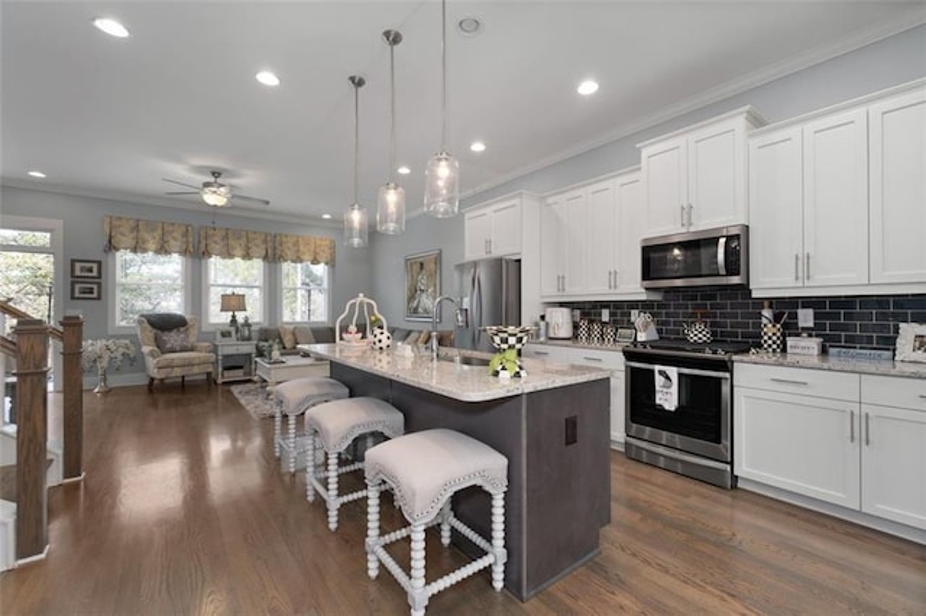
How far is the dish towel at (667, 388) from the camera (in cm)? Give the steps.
Endpoints: (666, 366), (668, 411)
Physical size ≈ 31.5 cm
Size in the image = √((668 - 666)² + (411 - 366)²) = 45 px
Focal length ≈ 410 px
Distance = focal length × physical size / size in the image = 410 × 31.5 / 45 = 287.0 cm
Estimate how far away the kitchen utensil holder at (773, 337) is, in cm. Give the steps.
Endpoints: (772, 322), (772, 353)
Physical size ≈ 21.1 cm
Size in the image = 353 - 322 = 31 px
Distance = focal length × physical size / size in the image = 410 × 21.1 / 31 = 279.1 cm
